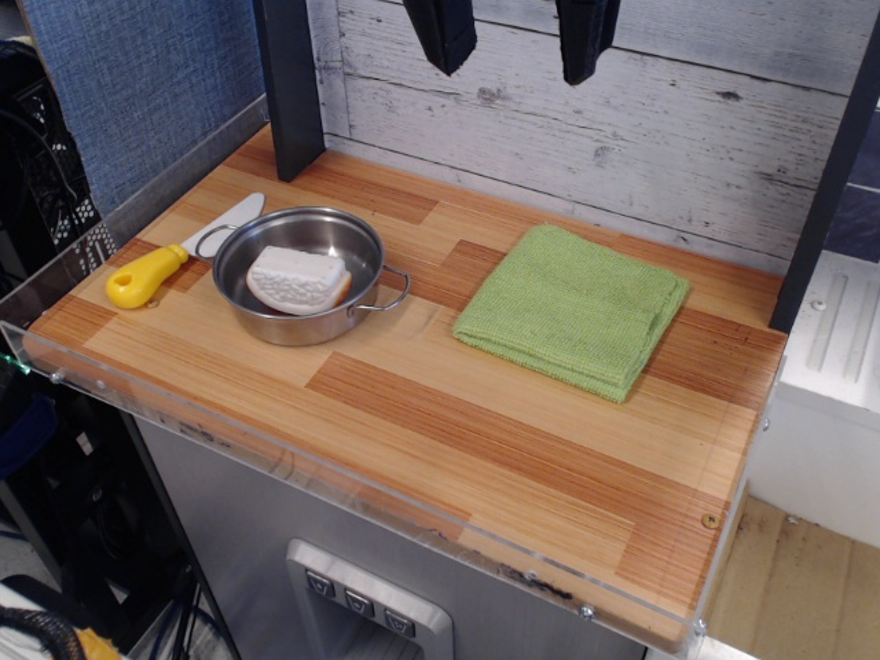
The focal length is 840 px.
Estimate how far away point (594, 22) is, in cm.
28.9
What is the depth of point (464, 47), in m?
0.341
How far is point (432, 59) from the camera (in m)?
0.333
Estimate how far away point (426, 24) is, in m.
0.320
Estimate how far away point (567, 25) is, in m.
0.293
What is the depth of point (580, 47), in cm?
29.7
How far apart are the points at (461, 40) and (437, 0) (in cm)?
2.5
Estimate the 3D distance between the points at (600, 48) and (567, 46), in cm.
2.6
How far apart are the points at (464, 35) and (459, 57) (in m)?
0.009
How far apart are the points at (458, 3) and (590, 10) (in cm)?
6.6
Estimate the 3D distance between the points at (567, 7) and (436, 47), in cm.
6.0
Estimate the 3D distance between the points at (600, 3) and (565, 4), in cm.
1.2
